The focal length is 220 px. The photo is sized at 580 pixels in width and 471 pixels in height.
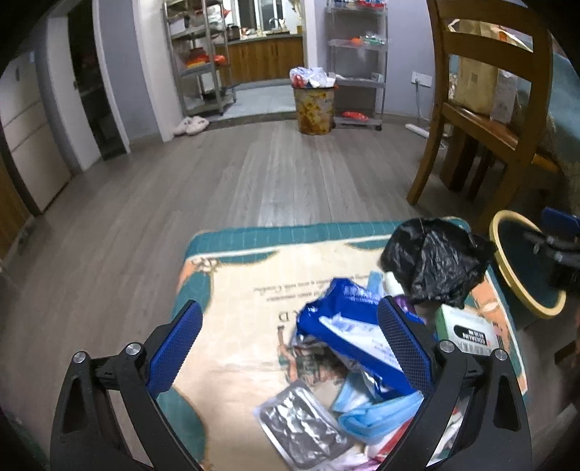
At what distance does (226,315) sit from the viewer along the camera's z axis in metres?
0.27

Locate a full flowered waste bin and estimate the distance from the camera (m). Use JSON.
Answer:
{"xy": [314, 108], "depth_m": 1.055}

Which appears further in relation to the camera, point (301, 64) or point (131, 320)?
point (301, 64)

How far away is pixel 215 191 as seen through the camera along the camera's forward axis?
34.17 inches

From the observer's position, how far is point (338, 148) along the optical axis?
41.88 inches

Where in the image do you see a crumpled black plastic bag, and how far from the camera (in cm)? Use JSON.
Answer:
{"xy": [435, 260], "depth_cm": 24.2}

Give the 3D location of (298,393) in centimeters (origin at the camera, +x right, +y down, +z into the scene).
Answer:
(0.8, 16.1, 19.3)

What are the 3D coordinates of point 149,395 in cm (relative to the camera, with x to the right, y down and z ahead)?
(-4.2, 4.6, 4.4)

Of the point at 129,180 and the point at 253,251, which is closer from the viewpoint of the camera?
the point at 253,251

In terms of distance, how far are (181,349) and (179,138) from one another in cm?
174.8

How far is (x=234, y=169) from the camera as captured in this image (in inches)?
38.35

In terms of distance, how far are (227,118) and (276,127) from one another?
59.1cm

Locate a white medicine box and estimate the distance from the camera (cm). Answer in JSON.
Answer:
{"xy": [467, 333], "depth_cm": 17.8}

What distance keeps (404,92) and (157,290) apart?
1809 mm

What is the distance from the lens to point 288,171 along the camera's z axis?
931mm

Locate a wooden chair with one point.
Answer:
(481,120)

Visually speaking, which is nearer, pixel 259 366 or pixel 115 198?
pixel 259 366

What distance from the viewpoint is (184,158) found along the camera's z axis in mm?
1138

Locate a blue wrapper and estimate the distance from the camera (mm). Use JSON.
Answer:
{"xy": [348, 322], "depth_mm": 214}

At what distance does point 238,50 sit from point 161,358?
343.7 centimetres

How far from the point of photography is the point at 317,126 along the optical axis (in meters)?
1.15

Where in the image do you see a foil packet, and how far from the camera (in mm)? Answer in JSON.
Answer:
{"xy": [300, 424], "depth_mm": 162}

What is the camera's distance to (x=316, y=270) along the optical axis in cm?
30.8
